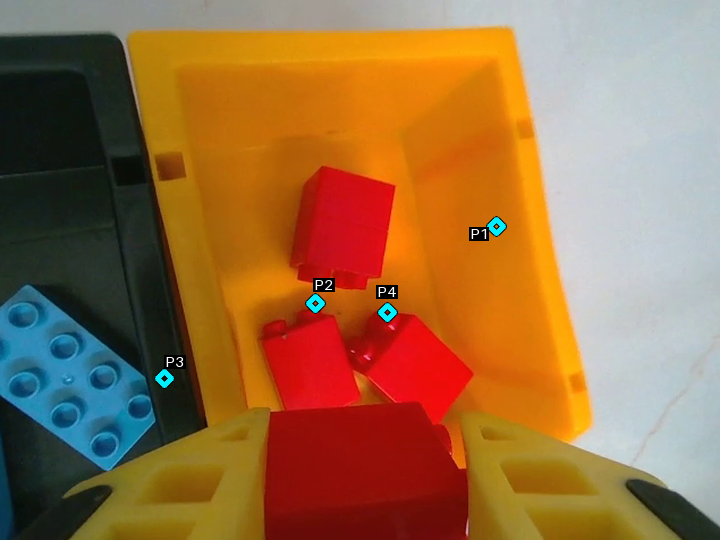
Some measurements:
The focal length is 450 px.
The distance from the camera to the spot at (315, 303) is 20.0cm.
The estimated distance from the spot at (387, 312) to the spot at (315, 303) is 3.2cm.
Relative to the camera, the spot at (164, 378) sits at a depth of 11.1cm.
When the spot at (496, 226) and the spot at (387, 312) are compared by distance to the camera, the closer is the spot at (496, 226).
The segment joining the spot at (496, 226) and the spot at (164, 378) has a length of 12.3cm.
